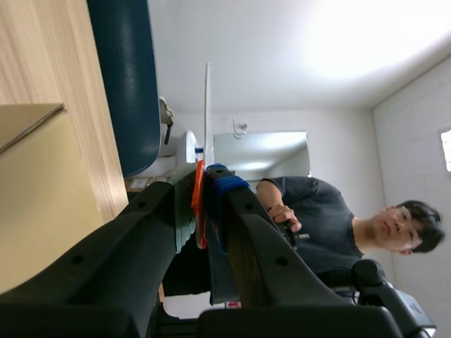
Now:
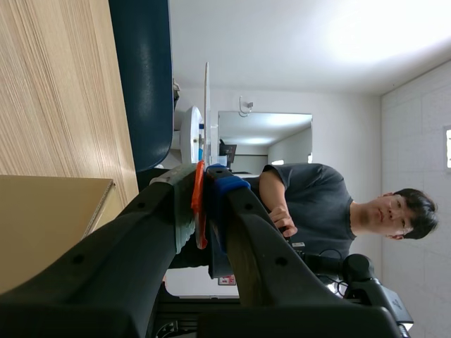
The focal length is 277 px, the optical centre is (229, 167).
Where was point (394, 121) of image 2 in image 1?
[388, 131]
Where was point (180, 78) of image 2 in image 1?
[173, 105]
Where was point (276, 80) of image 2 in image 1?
[268, 100]
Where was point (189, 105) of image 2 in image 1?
[184, 130]
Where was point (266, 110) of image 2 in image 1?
[261, 130]
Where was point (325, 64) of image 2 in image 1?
[314, 80]
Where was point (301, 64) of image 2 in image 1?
[290, 82]
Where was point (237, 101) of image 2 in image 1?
[231, 123]
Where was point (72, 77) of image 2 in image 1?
[43, 53]
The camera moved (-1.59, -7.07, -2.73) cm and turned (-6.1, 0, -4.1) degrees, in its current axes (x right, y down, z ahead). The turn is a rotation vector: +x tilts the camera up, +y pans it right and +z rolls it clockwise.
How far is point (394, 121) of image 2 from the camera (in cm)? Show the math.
In image 1: (388, 131)
Lens distortion: small
With the camera's turn undone = (388, 131) rotated by (6.1, 0, 4.1) degrees = (394, 112)
Disparity in y = 112 - 121 = -9 px, too small to triangulate
Estimated depth: about 258.6 cm
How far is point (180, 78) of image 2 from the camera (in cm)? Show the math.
In image 1: (173, 105)
Lens distortion: small
With the camera's turn undone = (173, 105) rotated by (6.1, 0, 4.1) degrees = (177, 69)
Disparity in y = 69 - 78 = -9 px, too small to triangulate
Estimated depth: about 256.1 cm
